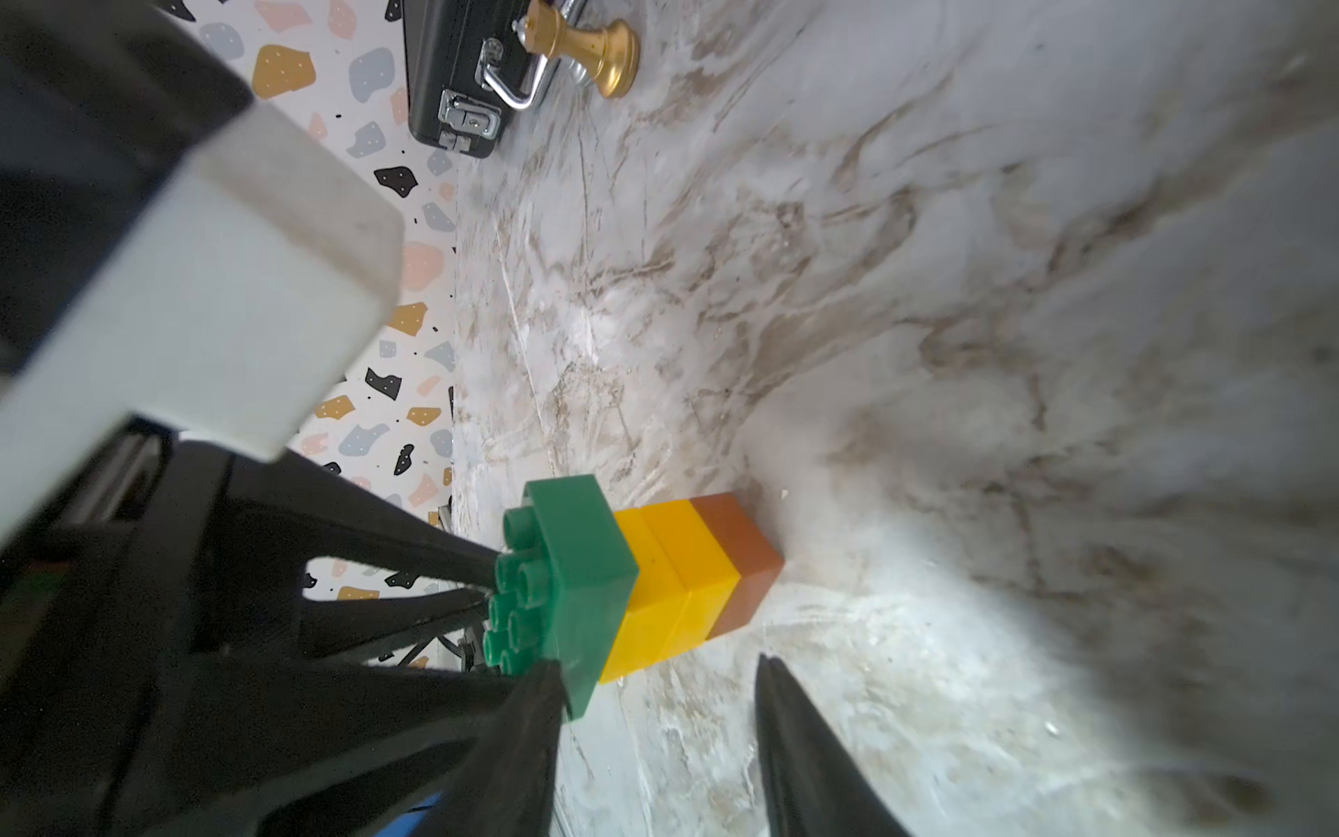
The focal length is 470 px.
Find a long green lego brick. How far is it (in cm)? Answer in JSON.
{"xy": [569, 565], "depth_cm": 10.3}
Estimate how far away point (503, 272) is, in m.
0.390
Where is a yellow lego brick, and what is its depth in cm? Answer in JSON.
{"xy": [704, 568], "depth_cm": 13.7}
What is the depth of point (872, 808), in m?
0.059
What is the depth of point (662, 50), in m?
0.196
